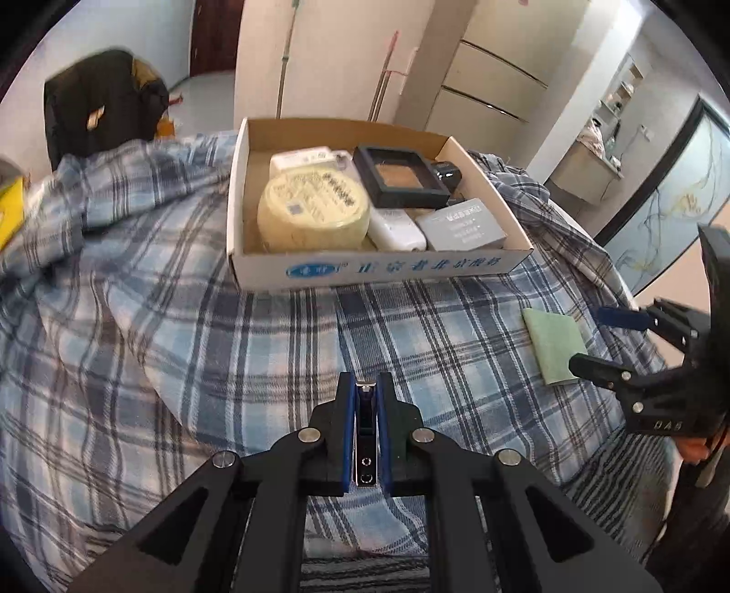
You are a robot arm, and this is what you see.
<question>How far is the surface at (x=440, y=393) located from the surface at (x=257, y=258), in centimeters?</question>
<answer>13.5</answer>
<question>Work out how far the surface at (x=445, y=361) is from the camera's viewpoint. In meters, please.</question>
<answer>0.180</answer>
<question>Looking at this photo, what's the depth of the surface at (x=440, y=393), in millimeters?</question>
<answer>167</answer>
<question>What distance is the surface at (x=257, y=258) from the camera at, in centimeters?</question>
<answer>14.1</answer>
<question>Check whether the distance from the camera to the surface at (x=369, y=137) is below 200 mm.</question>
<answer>No.</answer>
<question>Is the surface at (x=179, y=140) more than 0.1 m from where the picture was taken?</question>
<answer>Yes.</answer>
